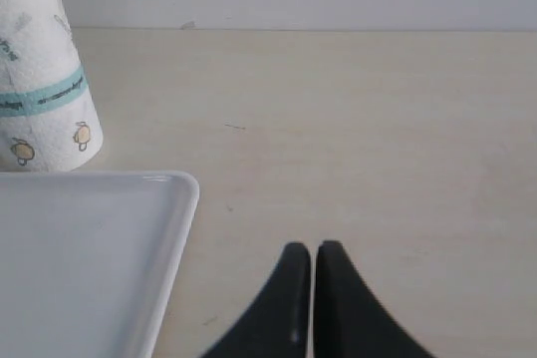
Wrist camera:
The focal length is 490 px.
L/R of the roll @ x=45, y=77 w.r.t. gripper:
Left.
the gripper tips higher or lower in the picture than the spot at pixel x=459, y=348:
Higher.
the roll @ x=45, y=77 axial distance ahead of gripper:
27.6 centimetres.
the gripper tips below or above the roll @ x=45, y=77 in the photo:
Below.
